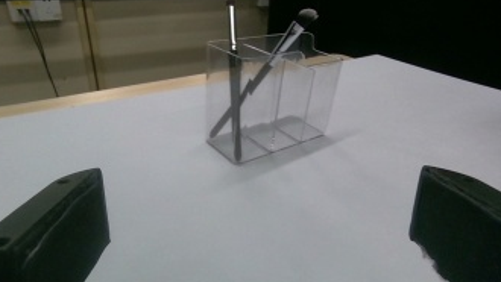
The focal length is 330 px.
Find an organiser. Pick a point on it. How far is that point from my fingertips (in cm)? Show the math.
Where the fingertips would meet: pixel (254, 181), depth ≈ 11.4 cm
Organiser: pixel (269, 91), depth ≈ 28.4 cm
Forward = object depth - fingertip depth = 28.4 - 11.4 = 17.0 cm
Right of the fingertips ≈ 2.7 cm
Down from the fingertips ≈ -6.6 cm
Straight-line distance = √(forward² + right² + down²) = √(17.0² + 2.7² + (-6.6)²) = 18.4 cm
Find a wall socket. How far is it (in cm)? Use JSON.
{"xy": [44, 9], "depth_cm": 119.9}
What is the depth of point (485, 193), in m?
0.076
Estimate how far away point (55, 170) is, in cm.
28.9
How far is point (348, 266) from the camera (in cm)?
21.5
